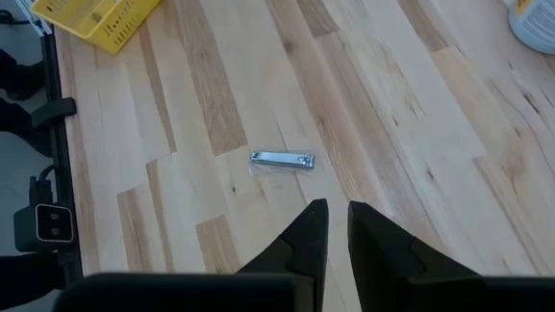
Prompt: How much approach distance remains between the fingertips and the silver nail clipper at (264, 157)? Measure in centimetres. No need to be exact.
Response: About 26 cm

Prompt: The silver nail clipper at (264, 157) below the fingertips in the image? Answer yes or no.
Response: No

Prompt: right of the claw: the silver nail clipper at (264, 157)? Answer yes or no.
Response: No

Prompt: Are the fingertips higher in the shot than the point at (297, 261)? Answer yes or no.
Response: Yes

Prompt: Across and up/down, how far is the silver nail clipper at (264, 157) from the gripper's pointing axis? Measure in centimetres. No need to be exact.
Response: Left 7 cm and down 8 cm

